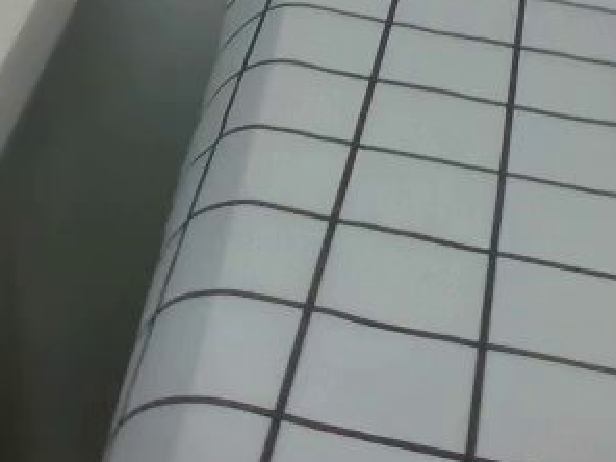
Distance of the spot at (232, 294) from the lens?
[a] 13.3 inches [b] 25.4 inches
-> [a] 13.3 inches
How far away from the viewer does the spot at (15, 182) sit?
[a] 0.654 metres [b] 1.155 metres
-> [a] 0.654 metres
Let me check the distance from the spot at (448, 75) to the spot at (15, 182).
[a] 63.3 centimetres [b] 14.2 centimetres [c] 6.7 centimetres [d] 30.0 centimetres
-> [d] 30.0 centimetres
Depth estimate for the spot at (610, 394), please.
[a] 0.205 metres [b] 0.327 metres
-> [b] 0.327 metres
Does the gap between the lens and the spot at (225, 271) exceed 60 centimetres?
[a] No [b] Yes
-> [a] No
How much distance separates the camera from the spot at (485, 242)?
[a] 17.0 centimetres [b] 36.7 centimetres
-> [b] 36.7 centimetres
